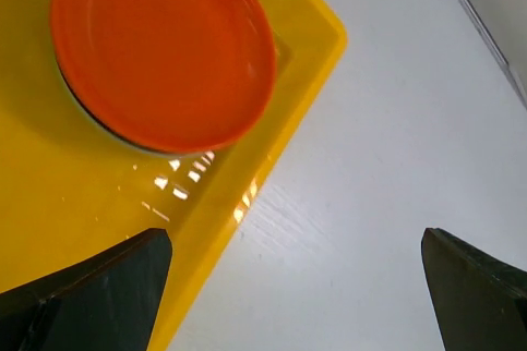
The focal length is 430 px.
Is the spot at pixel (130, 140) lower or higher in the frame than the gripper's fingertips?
Higher
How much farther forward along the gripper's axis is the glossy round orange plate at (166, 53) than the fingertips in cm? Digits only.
17.6
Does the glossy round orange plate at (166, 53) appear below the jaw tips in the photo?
No
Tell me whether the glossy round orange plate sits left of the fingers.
Yes
